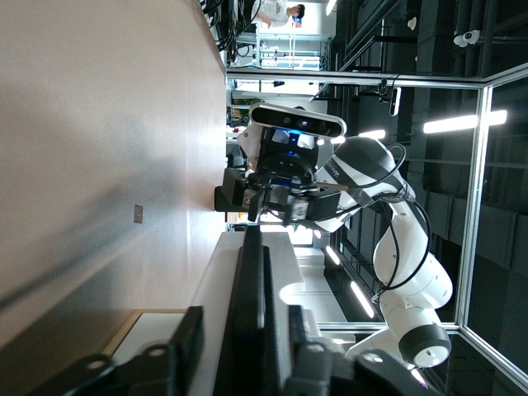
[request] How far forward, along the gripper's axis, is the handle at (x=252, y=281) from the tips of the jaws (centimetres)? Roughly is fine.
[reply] 2 centimetres or so.
